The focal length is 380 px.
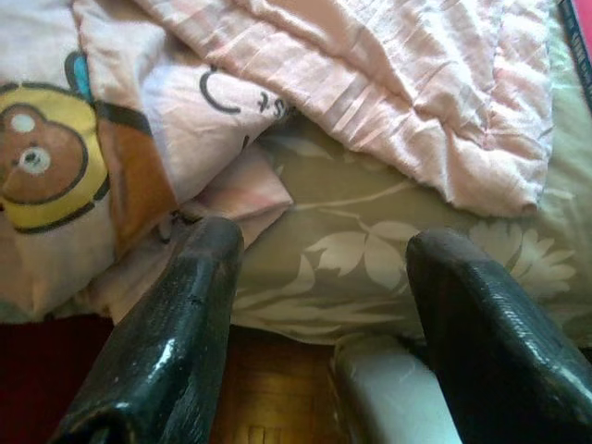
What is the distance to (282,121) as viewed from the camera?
0.902ft

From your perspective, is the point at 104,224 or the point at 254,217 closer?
the point at 104,224

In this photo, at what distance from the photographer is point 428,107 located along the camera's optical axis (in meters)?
0.266

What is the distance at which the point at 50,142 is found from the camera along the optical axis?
196mm

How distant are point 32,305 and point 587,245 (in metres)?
0.378

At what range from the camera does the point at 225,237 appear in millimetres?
90

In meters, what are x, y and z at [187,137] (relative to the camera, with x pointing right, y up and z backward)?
(-0.066, 0.050, -0.225)

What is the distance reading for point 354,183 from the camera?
0.277 metres

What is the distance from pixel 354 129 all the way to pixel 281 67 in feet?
0.221

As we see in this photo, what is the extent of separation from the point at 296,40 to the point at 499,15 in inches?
6.85

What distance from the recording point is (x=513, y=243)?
0.889ft

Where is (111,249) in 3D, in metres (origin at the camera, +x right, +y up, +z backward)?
(-0.112, -0.017, -0.225)

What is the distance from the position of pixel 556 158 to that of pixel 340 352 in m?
0.233

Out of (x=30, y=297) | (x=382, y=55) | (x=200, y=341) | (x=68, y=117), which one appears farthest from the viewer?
(x=382, y=55)

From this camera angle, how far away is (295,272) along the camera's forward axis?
297 millimetres

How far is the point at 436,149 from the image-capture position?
258 millimetres

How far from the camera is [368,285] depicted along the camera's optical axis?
11.70 inches

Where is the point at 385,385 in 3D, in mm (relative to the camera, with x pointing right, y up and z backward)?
(61, -114, -255)

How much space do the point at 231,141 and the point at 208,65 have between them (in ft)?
0.203

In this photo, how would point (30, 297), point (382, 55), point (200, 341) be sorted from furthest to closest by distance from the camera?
1. point (382, 55)
2. point (30, 297)
3. point (200, 341)

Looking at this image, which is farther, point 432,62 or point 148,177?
point 432,62

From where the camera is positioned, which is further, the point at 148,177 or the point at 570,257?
the point at 570,257

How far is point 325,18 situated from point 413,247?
9.22 inches
